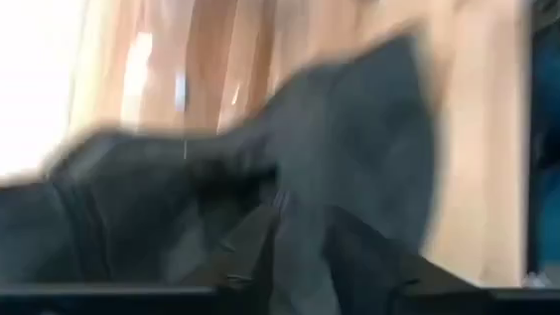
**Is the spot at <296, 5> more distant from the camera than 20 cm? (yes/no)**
yes

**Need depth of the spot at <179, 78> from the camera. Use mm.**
I'd say 341 mm.

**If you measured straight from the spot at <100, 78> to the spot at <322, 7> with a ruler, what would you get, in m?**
They're about 0.263 m apart.

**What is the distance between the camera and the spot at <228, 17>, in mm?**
Somewhere near 366 mm.

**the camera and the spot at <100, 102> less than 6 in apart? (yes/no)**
no

